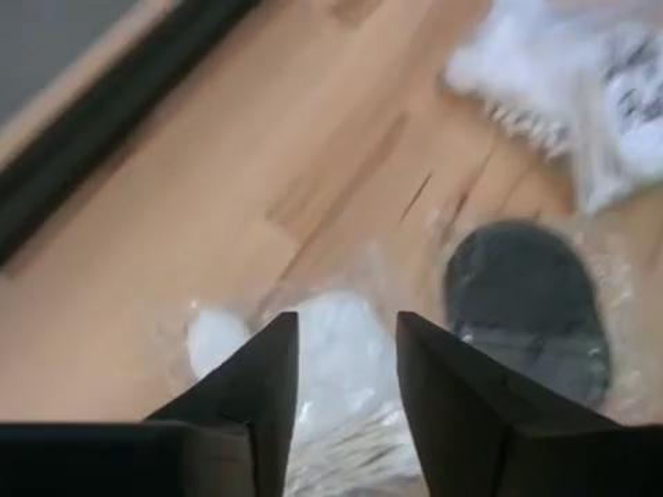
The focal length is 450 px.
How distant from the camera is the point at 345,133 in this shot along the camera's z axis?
222 mm

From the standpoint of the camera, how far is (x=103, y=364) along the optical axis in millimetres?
171

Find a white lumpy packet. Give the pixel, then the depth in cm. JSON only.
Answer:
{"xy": [331, 345], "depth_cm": 16.6}

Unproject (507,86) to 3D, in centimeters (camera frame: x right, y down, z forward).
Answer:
(8.6, -7.9, 22.3)

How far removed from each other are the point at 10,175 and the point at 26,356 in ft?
0.234

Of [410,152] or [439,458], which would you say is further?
[410,152]

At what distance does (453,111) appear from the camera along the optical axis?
0.781ft

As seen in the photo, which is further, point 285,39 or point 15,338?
point 285,39

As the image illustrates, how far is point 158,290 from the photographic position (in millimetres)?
184

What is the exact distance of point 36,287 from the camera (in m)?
0.175

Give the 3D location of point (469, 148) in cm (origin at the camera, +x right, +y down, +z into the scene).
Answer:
(7.1, -5.1, 23.3)

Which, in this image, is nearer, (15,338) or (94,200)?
(15,338)

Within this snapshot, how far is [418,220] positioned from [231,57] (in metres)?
0.123

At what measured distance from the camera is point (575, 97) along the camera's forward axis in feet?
0.708

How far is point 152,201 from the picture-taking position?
194 millimetres

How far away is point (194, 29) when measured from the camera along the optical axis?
210 millimetres

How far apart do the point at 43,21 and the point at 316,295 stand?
0.187m

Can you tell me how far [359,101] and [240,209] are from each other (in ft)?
0.277
